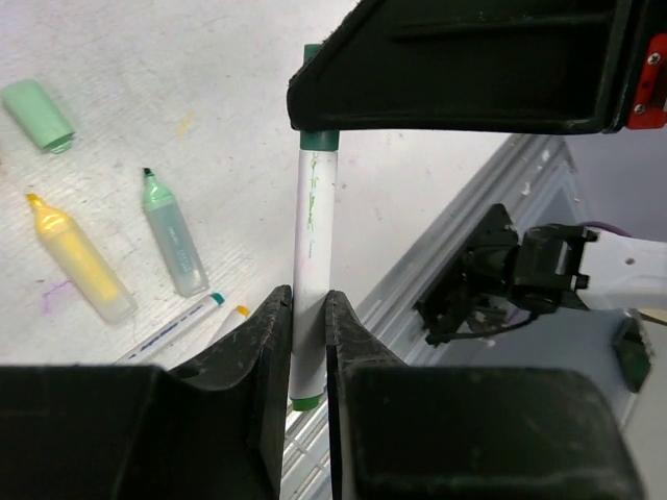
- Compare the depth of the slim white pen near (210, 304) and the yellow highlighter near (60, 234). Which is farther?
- the slim white pen
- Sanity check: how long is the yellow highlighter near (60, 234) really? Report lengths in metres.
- 0.10 m
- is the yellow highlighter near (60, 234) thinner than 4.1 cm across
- yes
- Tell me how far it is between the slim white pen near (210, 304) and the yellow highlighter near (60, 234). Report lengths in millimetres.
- 115 mm
